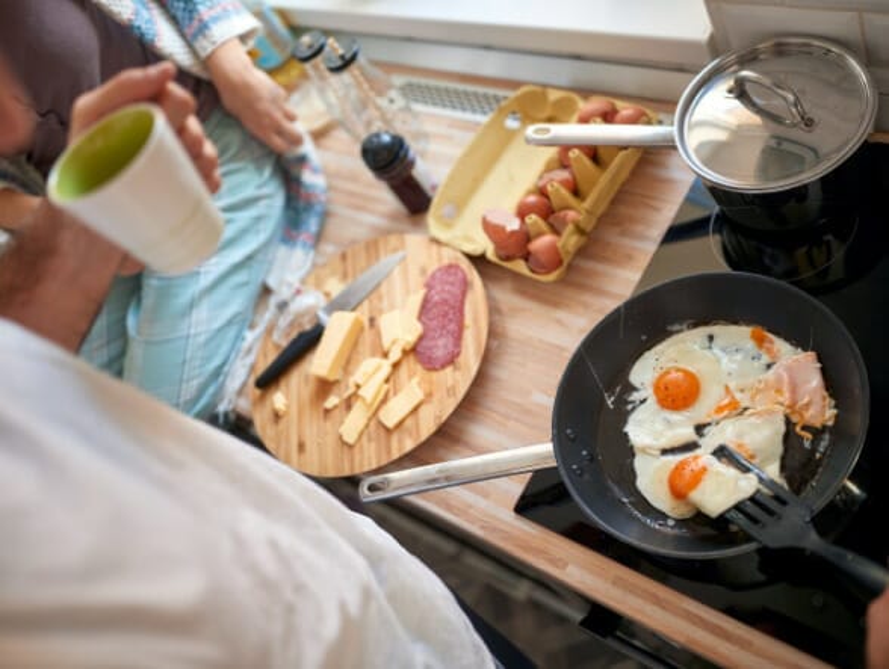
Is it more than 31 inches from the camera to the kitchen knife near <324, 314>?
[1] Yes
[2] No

1

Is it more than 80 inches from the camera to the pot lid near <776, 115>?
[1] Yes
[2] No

2

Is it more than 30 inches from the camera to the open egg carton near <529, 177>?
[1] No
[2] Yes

2

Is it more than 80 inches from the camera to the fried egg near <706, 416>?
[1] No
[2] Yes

1

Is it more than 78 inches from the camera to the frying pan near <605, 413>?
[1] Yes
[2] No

2

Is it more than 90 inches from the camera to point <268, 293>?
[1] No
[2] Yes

1

